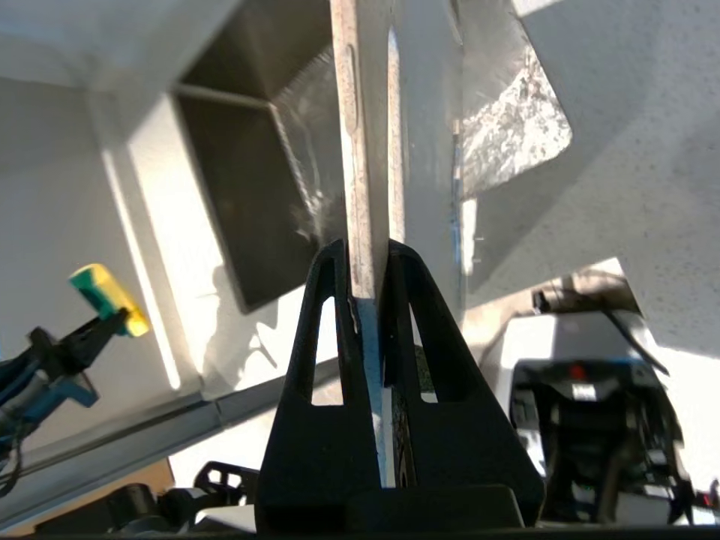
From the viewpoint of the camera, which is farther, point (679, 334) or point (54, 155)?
point (54, 155)

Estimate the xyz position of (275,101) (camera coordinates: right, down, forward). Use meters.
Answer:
(-0.157, -0.311, 0.885)

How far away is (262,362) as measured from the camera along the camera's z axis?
2.289ft

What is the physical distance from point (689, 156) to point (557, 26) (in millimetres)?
144

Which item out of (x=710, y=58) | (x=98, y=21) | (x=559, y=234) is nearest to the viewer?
(x=710, y=58)

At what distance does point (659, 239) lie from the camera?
0.384m

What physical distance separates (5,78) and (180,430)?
2.085ft

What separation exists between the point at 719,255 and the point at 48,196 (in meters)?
0.848

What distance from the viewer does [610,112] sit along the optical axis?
395 mm

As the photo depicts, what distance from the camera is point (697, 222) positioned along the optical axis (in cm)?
36.8

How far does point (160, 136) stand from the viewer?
0.812 m

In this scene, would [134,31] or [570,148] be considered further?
[134,31]

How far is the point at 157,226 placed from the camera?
84.2 centimetres

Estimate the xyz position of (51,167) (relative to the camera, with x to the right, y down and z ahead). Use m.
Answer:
(-0.507, -0.169, 0.755)

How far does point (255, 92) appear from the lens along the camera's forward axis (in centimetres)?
83.7

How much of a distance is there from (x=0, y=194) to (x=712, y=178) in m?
0.858

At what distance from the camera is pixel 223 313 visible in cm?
74.7

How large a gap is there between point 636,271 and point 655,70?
0.150 m

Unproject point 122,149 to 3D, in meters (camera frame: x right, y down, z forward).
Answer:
(-0.432, -0.219, 0.847)

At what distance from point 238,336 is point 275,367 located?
0.276 ft

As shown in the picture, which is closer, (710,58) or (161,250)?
(710,58)

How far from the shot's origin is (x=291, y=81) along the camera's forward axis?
2.765ft

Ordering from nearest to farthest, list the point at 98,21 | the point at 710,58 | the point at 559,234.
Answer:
the point at 710,58 < the point at 559,234 < the point at 98,21
